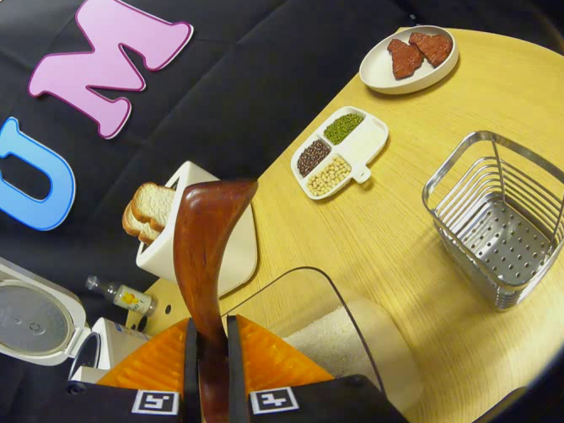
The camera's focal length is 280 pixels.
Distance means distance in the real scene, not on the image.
How far would I have to move to get from the point at (119, 85) to the point at (32, 306) in a straight line?
around 0.57 metres
In this picture, how far from the camera is the point at (374, 298)?
around 0.25 metres
Give the depth of the point at (272, 258) relative to the camera.
around 0.42 metres
